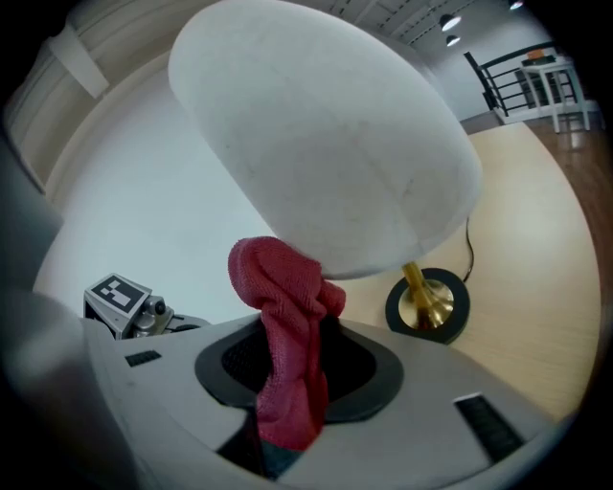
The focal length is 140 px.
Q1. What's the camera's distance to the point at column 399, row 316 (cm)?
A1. Approx. 17 cm.

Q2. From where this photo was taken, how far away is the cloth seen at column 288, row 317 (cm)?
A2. Approx. 8 cm.

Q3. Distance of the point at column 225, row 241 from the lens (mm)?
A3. Approx. 704 mm.

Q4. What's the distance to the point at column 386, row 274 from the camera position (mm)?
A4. Approx. 273 mm.

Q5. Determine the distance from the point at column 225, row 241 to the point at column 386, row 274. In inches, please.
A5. Approx. 28 in.

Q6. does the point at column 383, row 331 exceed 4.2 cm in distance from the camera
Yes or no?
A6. Yes.

